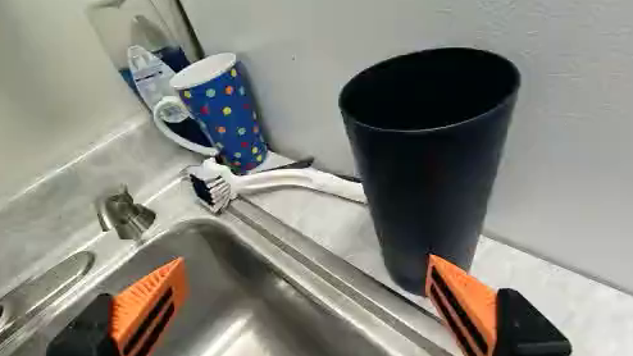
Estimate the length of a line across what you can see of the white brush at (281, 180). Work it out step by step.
Actual size ≈ 18.2 cm
Opposite edges: (193, 187), (339, 177)
Size in the image = √((339 − 193)² + (187 − 177)²) = 146 px
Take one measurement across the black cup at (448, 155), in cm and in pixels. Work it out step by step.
Actual size ≈ 13.2 cm
Opposite edges: (418, 53), (475, 247)
Size in the image = √((475 − 418)² + (247 − 53)²) = 202 px
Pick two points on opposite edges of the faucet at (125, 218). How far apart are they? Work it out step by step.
Actual size ≈ 6.9 cm
Opposite edges: (100, 196), (142, 233)
Size in the image = √((142 − 100)² + (233 − 196)²) = 56 px
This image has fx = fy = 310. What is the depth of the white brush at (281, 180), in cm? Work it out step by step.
Depth = focal length × actual size / size in the image = 310 × 18.2 / 146 = 38.6 cm
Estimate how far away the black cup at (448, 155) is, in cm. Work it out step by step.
Depth = focal length × actual size / size in the image = 310 × 13.2 / 202 = 20.3 cm
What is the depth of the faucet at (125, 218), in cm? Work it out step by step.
Depth = focal length × actual size / size in the image = 310 × 6.9 / 56 = 38.2 cm
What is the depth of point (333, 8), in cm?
24.0
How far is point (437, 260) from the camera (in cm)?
16.9
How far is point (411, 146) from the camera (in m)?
0.140
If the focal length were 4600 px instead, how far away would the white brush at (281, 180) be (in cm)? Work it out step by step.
Depth = focal length × actual size / size in the image = 4600 × 18.2 / 146 = 573.4 cm
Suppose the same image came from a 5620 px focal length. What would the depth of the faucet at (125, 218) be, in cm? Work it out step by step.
Depth = focal length × actual size / size in the image = 5620 × 6.9 / 56 = 692.5 cm
